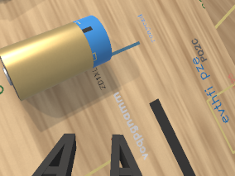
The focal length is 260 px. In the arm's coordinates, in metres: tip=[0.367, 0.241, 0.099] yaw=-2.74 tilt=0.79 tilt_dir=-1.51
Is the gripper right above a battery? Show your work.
Battery: at (55, 56)
Spot straight below the gripper: (69, 135)
Error right in the picture ≈ -0.016 m
Error up in the picture ≈ 0.044 m
Picture right, in the arm's axes = (cos(yaw), sin(yaw)) = (cos(-2.74), sin(-2.74)) = (-0.920, -0.391)
Picture up, in the arm's axes = (-sin(yaw), cos(yaw)) = (0.391, -0.920)
Move = error right × picture right + error up × picture up = -0.016 × (-0.920, -0.391) + 0.044 × (0.391, -0.920) = (0.032, -0.034) m
New position = tip + move = (0.367, 0.241) + (0.032, -0.034) = (0.399, 0.207) m
Distance to move = √(0.032² + (-0.034)²) = 0.047 m
Lined up (within 0.02 m)? 0.047 ≥ 0.02, so no
